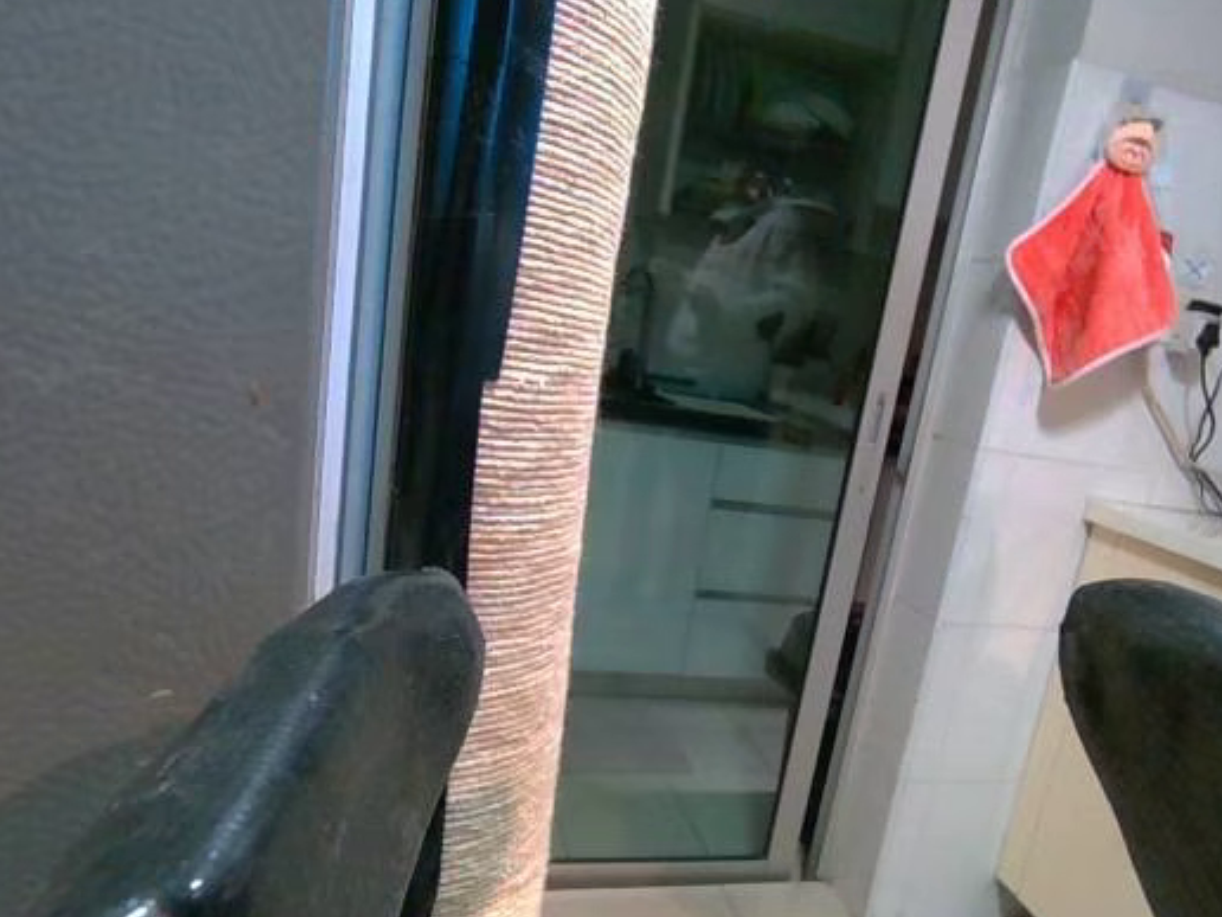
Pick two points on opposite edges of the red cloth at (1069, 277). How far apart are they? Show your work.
Physical span: about 17.4 cm
Endpoints: (1020, 295), (1161, 246)
Span in pixels = sqrt((1161 - 1020)^2 + (295 - 246)^2) = 149 px
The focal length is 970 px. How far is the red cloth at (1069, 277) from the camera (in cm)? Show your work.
Depth = focal length * physical span / span in pixels = 970 * 17.4 / 149 = 113.3 cm
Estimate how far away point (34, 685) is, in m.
0.132
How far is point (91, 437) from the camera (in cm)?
12.6
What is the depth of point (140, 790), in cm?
6.1
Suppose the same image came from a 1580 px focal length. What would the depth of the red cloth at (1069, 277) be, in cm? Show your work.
Depth = focal length * physical span / span in pixels = 1580 * 17.4 / 149 = 184.5 cm
